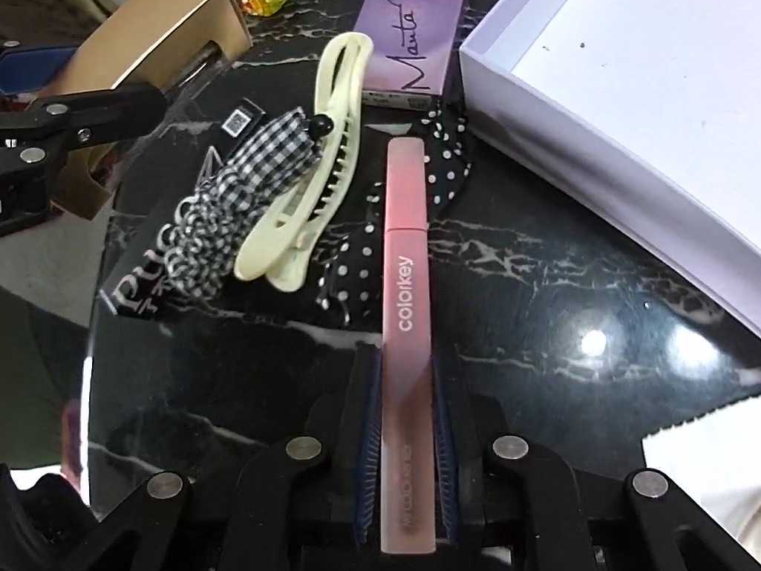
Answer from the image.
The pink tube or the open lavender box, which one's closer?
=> the pink tube
